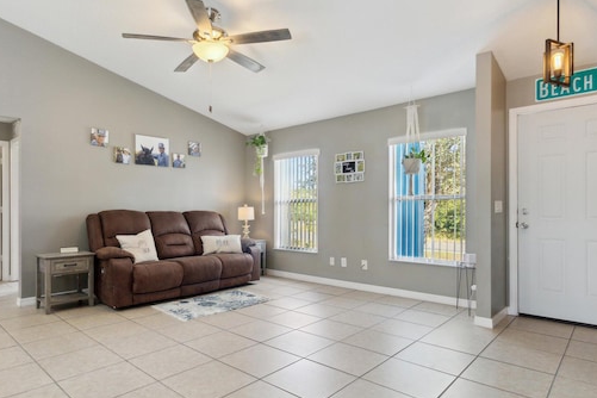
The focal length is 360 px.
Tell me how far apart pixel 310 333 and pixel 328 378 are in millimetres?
911

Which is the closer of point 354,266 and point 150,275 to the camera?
point 150,275

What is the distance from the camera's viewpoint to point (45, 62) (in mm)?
4291

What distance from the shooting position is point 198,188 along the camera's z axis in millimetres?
5978

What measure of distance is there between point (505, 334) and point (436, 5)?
9.69 ft

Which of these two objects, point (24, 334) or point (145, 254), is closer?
point (24, 334)

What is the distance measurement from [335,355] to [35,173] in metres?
3.99

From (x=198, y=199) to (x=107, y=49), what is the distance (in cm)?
253

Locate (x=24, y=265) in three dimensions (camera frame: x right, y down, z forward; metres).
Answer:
(-3.24, 0.78, 4.02)

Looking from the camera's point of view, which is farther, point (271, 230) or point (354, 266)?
point (271, 230)

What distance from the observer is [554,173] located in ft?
13.0

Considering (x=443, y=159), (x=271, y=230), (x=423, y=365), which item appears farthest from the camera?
(x=271, y=230)

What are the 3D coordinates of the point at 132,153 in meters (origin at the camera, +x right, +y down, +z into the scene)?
(-2.40, -0.66, 5.12)

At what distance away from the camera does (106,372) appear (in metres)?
2.41

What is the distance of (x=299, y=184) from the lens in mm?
6079

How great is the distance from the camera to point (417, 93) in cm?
464

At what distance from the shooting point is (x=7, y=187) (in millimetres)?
5616

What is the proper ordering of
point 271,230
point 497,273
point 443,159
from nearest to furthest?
point 497,273, point 443,159, point 271,230

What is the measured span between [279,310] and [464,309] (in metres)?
2.11

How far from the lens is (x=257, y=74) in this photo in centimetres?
455

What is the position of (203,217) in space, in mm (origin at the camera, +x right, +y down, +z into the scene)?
(-1531, 302, 5689)

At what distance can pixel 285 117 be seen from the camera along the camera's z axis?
5825mm

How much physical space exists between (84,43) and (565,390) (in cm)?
561
